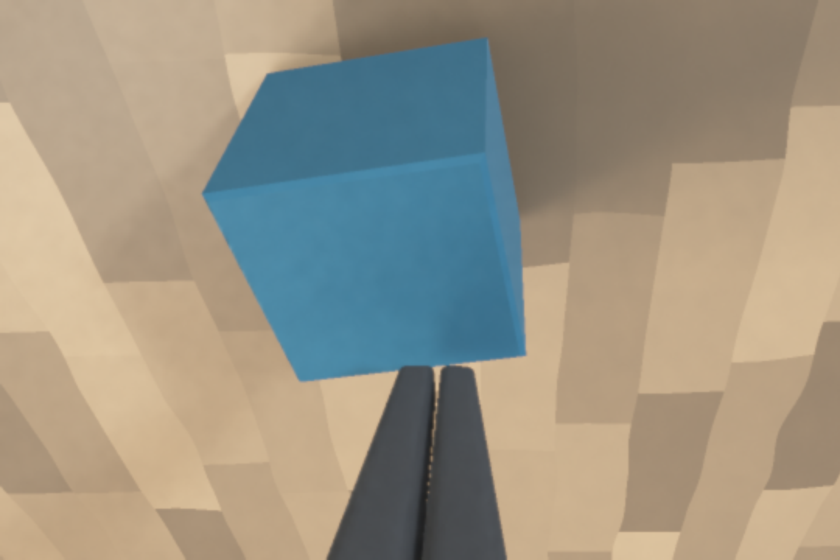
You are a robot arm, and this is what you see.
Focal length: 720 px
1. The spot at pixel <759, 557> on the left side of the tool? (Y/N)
N
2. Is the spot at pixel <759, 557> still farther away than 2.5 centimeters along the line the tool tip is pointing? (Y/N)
Y
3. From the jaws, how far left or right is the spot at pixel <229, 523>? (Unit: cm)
Left 8 centimeters
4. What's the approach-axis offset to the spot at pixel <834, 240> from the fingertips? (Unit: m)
Roughly 0.05 meters
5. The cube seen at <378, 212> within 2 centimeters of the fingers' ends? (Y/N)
N
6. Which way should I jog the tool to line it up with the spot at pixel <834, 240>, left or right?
Right
